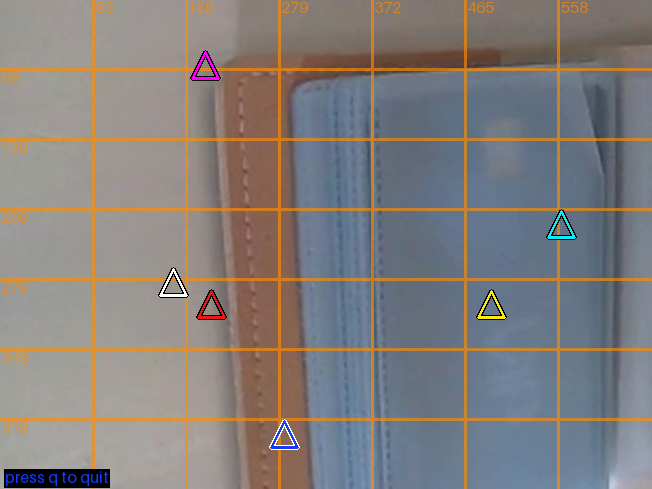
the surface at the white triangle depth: 5.6in
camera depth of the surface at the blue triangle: 5.9in
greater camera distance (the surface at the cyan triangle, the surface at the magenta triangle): the surface at the cyan triangle
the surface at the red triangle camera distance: 5.7in
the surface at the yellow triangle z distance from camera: 6.1in
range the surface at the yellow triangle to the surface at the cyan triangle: 0.8in
